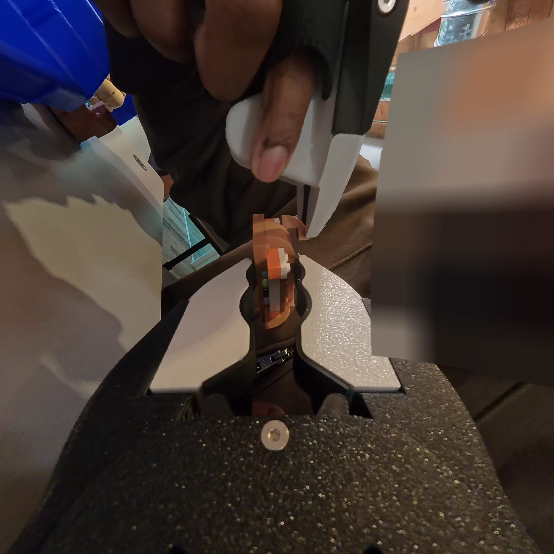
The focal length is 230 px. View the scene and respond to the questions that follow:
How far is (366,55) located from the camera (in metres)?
0.083

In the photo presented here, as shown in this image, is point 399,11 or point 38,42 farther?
point 38,42

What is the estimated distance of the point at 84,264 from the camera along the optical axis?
165mm

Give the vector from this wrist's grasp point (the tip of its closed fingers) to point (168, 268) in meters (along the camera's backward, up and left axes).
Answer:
(-0.819, 0.026, 0.448)

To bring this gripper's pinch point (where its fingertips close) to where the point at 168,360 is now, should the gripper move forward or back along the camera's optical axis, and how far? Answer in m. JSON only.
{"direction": "back", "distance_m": 0.074}

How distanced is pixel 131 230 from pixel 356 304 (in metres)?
0.267

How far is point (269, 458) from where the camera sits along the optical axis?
4.6cm

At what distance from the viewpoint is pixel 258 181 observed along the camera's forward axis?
1.034ft

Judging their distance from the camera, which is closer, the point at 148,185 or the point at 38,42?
the point at 38,42

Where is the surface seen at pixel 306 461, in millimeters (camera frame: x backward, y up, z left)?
(-46, -36, -6)

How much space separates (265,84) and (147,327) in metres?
0.180

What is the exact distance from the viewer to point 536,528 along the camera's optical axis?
138 mm

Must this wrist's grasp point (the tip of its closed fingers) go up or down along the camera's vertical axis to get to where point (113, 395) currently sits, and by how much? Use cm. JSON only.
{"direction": "down", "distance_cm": 4.1}

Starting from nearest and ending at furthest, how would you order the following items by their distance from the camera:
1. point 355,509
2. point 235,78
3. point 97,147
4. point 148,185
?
1. point 355,509
2. point 235,78
3. point 97,147
4. point 148,185

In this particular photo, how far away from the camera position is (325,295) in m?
0.096

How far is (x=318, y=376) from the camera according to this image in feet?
0.224

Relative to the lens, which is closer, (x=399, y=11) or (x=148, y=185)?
(x=399, y=11)

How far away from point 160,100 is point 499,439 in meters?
0.363

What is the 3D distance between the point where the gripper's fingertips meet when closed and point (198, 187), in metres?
0.240

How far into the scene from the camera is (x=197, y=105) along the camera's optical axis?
223 mm

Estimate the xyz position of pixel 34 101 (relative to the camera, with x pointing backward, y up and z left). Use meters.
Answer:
(-0.176, 0.133, 0.184)

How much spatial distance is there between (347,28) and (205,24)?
49 mm

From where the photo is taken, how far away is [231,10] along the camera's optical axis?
69mm

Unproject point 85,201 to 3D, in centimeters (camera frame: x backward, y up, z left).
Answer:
(-21.3, 6.9, 17.5)

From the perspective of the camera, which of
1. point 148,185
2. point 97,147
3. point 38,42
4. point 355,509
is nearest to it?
point 355,509

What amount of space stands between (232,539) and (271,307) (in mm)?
103

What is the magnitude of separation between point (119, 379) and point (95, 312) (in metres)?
0.111
